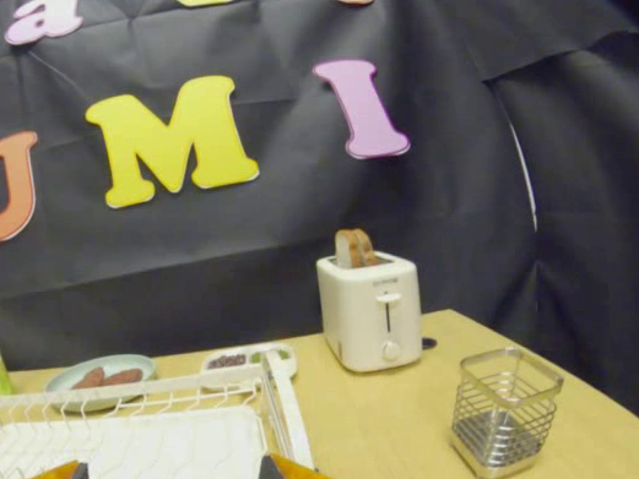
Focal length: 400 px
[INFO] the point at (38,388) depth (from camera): 54cm
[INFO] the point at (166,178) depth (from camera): 81cm
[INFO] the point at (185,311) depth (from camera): 80cm
